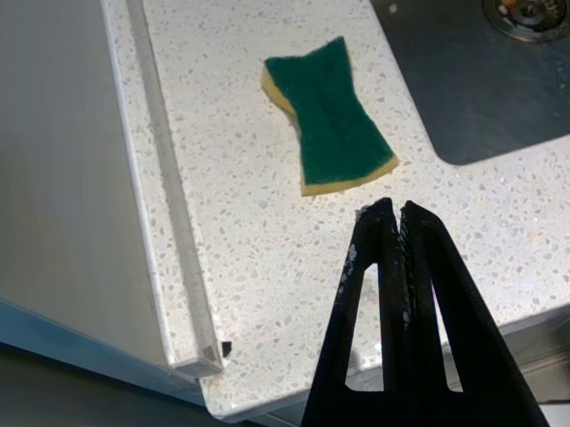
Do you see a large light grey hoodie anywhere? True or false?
false
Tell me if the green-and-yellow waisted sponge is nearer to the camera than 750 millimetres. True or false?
true
